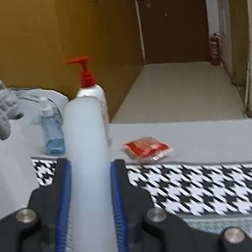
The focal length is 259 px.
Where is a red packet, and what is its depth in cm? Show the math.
Location: (147, 149)
Opposite edges: (127, 155), (167, 144)
Size in the image = √((167 - 127)² + (155 - 144)²) = 41 px
Real size ≈ 7.5 cm
Distance from the camera = focal length · real size / size in the image = 259 · 7.5 / 41 = 47.4 cm
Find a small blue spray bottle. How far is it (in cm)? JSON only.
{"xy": [51, 127], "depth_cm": 52.6}
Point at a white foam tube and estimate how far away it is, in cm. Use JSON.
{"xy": [92, 193], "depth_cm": 11.2}
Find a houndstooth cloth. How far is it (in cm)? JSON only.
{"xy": [237, 188], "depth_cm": 33.4}
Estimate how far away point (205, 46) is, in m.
3.533
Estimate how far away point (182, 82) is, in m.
2.970
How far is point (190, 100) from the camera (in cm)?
246.1
